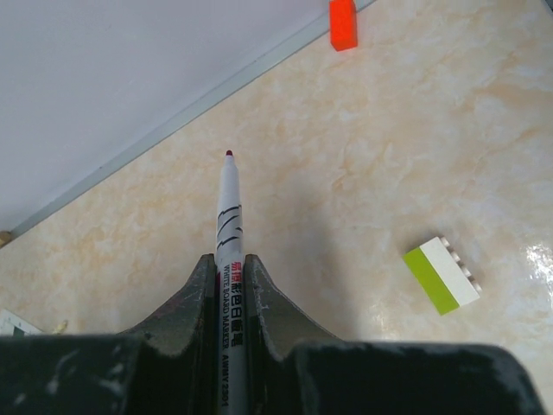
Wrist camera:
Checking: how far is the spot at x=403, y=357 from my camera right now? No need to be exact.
Roughly 3 centimeters.
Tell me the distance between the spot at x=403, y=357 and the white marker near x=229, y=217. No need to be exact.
Roughly 11 centimeters.
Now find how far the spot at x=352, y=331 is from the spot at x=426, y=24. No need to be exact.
Roughly 34 centimeters.
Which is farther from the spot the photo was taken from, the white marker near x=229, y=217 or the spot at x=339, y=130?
The spot at x=339, y=130.
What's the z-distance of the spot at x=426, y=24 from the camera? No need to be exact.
Roughly 41 centimeters.
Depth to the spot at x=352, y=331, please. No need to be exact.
Roughly 42 centimeters.
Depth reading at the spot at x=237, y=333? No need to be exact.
Roughly 11 centimeters.
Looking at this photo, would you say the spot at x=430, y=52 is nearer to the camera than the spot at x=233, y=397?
No.
